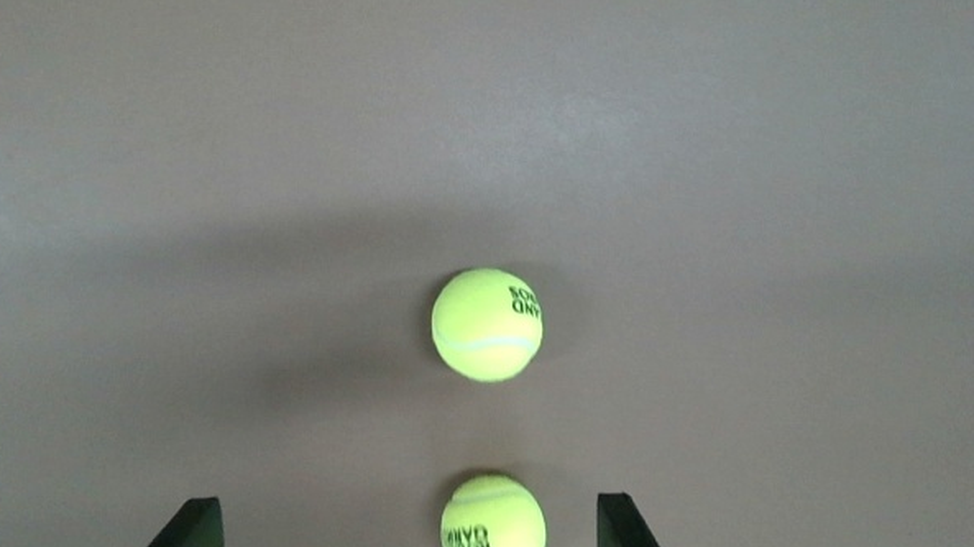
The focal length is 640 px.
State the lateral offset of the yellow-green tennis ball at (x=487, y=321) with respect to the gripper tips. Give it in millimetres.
33 to the right
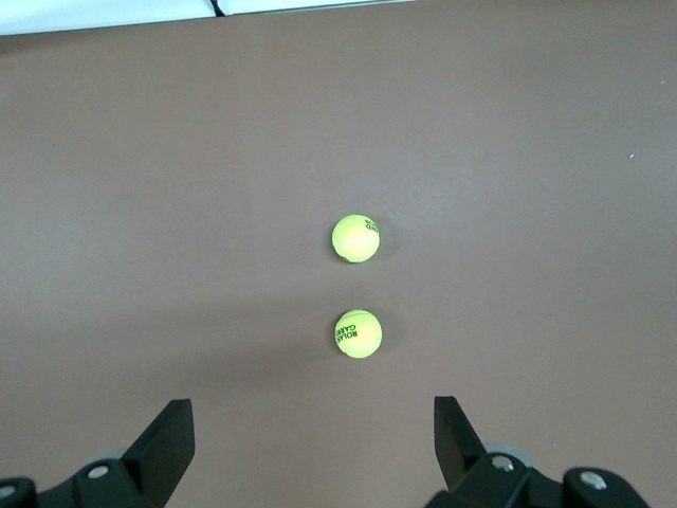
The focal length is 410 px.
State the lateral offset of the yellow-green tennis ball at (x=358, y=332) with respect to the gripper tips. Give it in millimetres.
38 to the right
